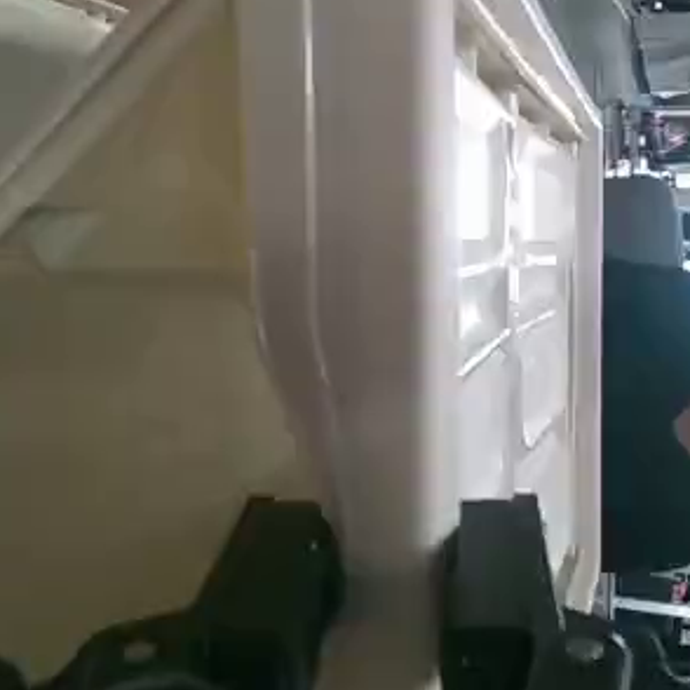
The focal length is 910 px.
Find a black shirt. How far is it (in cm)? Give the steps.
Location: (674, 343)
Edges: (682, 565), (687, 272)
Size in pixels = sqrt((687 - 682)^2 + (565 - 272)^2) = 293 px
Physical size ≈ 44.1 cm
Distance = focal length * physical size / size in pixels = 910 * 44.1 / 293 = 137.0 cm
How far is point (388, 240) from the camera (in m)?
0.119
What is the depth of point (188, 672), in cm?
9.7
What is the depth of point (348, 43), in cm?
11.6
